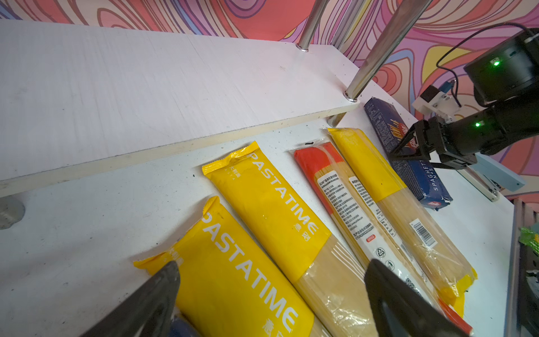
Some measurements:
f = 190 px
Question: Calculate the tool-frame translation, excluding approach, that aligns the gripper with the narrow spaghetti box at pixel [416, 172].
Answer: 27.7 centimeters to the right, then 8.3 centimeters down

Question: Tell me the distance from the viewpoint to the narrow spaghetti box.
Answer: 35.5 centimeters

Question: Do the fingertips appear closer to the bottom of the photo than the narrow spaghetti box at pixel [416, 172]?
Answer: yes

